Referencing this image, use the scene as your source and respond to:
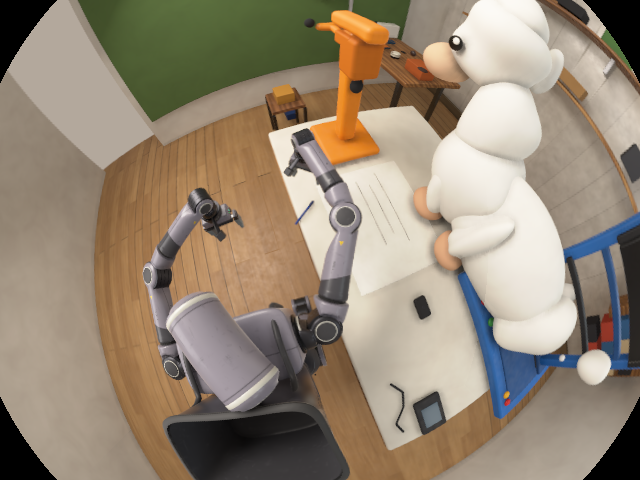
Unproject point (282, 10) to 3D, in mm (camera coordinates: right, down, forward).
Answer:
(-355, -2172, 1168)

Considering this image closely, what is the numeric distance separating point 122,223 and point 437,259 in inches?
120.46

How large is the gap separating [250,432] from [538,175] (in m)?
3.14

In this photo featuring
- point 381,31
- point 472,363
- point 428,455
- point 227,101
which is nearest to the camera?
point 381,31

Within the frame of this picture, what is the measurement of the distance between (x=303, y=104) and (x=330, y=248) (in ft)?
5.22

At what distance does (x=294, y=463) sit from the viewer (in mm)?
316

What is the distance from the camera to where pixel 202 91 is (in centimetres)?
171.3

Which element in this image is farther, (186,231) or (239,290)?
(239,290)

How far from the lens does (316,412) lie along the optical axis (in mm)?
292

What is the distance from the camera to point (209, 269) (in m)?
1.65

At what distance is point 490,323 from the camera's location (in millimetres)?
738

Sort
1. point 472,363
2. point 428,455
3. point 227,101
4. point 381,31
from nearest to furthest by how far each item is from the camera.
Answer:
point 381,31 < point 472,363 < point 428,455 < point 227,101

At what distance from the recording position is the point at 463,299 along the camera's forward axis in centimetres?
87.4

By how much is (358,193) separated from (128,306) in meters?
2.39

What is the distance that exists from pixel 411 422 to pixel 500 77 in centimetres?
141.9

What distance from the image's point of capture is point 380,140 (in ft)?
3.82

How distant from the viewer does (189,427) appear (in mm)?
318

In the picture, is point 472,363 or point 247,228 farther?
point 247,228

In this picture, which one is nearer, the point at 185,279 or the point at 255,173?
the point at 185,279

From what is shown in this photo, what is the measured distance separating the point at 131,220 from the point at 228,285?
1.57m

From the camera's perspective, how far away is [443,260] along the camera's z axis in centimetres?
86.3

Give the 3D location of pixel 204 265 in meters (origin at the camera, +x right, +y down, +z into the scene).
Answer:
(-0.994, 0.220, 1.658)

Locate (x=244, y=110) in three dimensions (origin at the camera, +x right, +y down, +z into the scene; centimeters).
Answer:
(-95.5, -163.9, 226.1)
